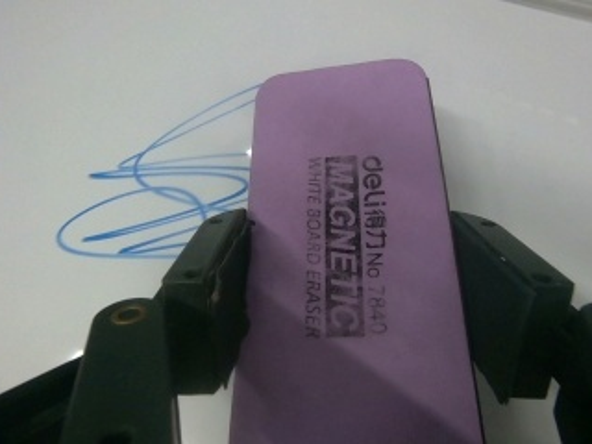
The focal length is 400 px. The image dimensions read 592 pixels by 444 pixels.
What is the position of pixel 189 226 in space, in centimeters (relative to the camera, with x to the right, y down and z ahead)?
(-3.7, 0.2, 14.0)

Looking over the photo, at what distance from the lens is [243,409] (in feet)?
0.254

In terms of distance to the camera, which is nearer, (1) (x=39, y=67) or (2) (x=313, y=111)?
(2) (x=313, y=111)

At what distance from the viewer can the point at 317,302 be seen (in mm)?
82

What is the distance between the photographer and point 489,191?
12.4 cm

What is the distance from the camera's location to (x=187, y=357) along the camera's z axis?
70 mm

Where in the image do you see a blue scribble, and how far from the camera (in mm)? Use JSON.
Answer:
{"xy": [154, 198], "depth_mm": 148}

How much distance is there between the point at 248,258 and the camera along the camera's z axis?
8.7 cm

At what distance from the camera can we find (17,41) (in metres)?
0.206

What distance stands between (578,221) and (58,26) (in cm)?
24.2

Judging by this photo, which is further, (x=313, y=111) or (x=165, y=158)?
(x=165, y=158)

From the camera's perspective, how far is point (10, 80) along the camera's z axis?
0.639ft

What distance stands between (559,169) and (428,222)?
0.069m

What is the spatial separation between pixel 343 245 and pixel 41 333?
11.2cm

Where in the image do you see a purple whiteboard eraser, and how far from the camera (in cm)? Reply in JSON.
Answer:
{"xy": [350, 250], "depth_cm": 8.4}

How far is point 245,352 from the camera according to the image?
8.1 cm

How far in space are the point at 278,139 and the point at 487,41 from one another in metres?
0.103

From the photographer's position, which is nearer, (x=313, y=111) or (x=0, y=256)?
(x=313, y=111)

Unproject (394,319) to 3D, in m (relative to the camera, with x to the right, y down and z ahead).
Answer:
(0.019, 0.019, 0.078)
